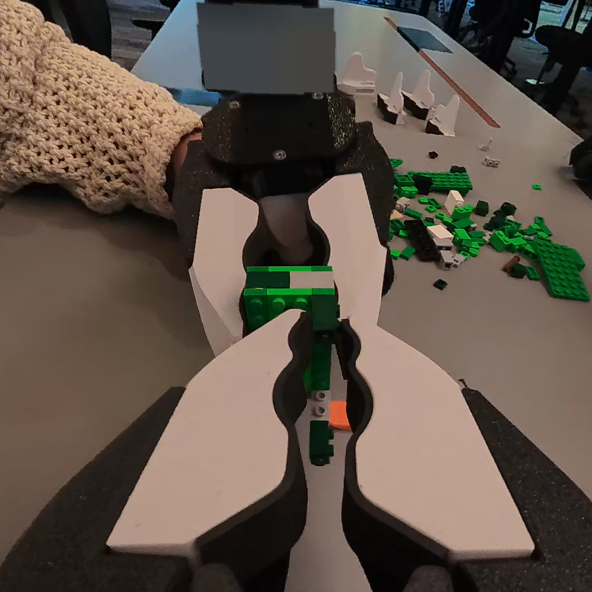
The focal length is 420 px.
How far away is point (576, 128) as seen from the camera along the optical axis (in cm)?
319.0

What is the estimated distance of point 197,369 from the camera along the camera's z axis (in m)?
0.238

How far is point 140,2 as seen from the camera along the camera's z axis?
413.1 cm

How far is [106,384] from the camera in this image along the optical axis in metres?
0.225

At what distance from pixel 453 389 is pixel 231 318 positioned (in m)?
0.095

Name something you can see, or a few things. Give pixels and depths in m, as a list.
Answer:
- dark green brick (324,316): 0.146 m
- green plate (561,269): 0.347 m

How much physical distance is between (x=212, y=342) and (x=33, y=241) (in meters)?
0.213

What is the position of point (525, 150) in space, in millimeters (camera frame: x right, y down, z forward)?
(314, -189, 576)

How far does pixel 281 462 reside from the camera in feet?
0.240

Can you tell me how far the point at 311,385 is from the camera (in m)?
0.155

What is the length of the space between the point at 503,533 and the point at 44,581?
67mm

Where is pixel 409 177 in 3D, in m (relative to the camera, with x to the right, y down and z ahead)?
(0.118, -0.114, 0.438)

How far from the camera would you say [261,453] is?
0.247ft

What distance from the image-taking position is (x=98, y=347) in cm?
24.4
